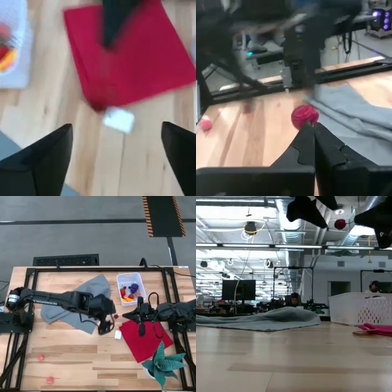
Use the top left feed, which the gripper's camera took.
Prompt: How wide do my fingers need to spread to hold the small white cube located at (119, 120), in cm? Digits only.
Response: 4.0

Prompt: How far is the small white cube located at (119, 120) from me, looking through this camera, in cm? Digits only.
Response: 32.1

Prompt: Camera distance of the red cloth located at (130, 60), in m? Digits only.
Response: 0.353

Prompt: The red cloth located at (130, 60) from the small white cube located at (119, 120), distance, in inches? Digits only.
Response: 4.9

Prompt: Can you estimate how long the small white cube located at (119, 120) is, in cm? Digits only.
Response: 5.7

